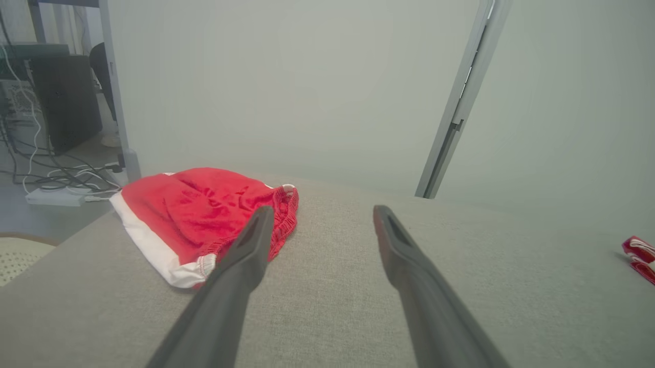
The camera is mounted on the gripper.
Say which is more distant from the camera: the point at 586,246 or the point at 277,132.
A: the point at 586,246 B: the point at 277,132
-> B
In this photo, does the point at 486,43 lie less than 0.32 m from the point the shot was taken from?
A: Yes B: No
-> B
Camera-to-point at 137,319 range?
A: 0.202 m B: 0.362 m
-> A
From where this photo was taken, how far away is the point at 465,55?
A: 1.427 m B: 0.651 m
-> B
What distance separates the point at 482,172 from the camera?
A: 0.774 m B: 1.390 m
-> A
